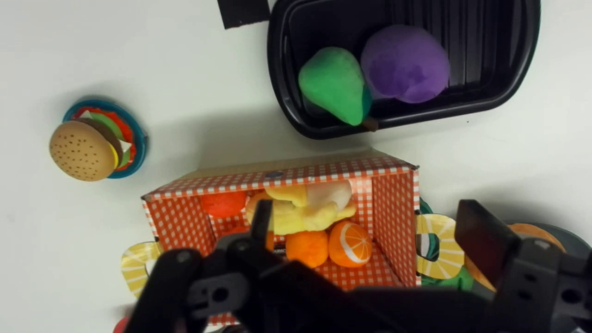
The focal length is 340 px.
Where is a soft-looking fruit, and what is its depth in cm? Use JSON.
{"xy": [350, 242], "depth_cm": 40.5}
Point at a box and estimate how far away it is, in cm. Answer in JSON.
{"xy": [181, 227], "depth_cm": 38.4}
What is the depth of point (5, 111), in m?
0.404
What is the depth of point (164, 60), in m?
0.374
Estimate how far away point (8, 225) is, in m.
0.475
